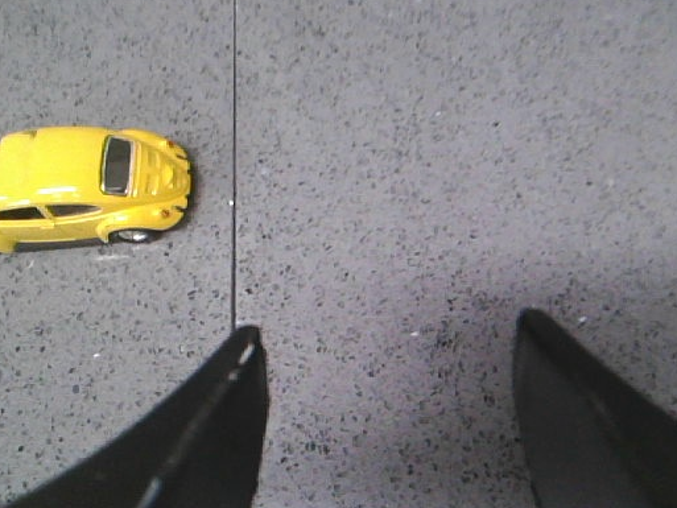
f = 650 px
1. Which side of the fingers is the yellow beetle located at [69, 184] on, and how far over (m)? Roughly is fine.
0.13 left
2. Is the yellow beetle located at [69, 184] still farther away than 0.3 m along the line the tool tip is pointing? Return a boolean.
False
